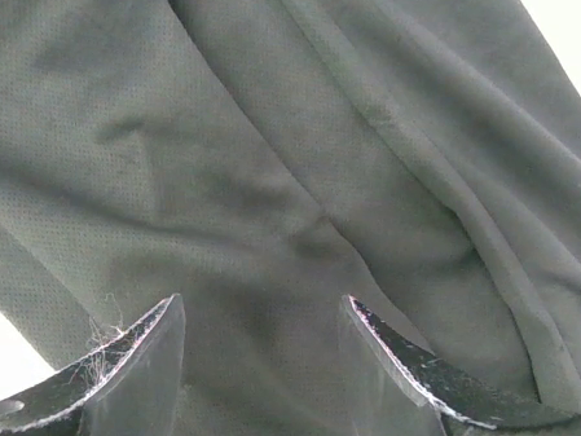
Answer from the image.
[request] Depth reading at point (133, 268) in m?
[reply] 0.176
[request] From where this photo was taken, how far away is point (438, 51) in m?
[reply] 0.198
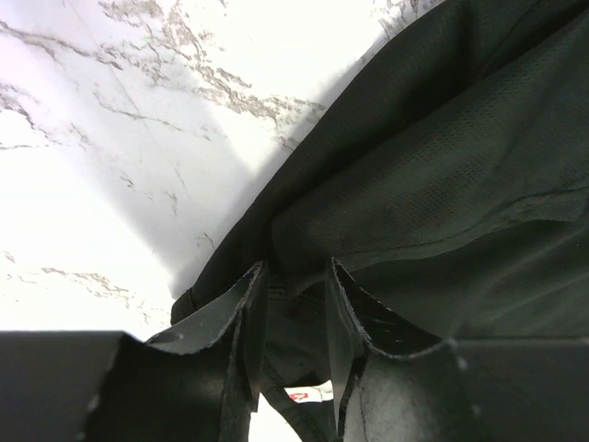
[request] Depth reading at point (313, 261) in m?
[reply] 0.145
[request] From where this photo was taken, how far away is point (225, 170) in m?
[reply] 0.130
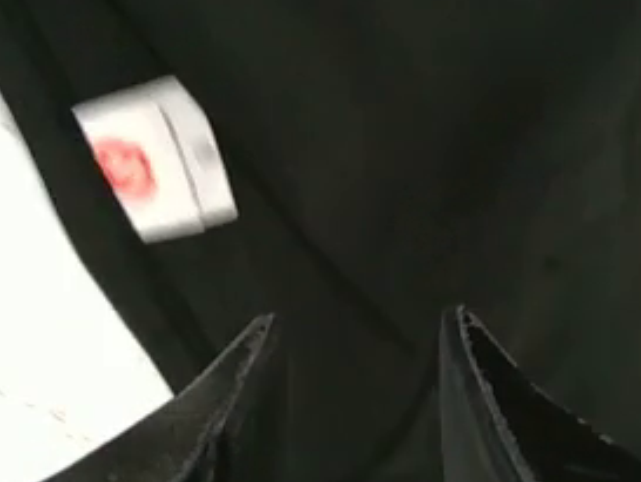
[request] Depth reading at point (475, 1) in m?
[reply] 0.193
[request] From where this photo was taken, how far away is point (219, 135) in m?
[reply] 0.199
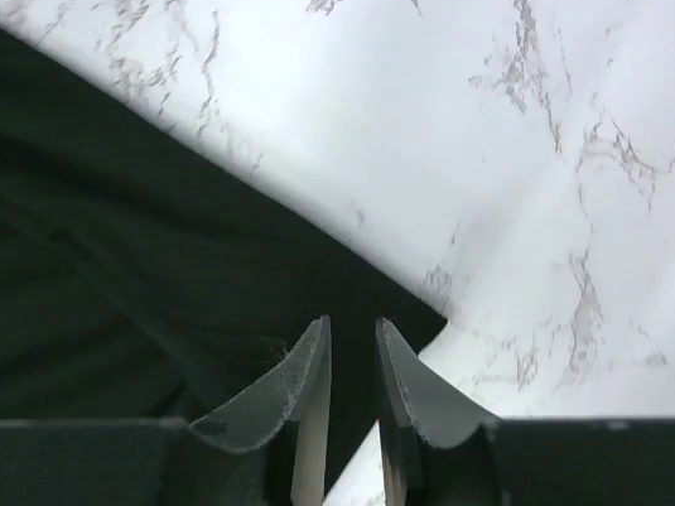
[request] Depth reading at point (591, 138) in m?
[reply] 0.254
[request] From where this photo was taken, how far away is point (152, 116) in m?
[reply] 0.250
